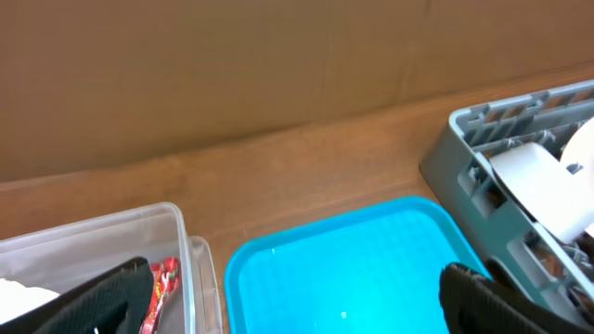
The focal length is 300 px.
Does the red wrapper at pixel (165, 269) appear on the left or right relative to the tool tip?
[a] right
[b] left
b
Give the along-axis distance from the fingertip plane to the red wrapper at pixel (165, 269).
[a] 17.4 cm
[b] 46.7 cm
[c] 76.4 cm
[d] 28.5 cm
a
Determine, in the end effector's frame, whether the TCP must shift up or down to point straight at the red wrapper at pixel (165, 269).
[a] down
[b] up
a
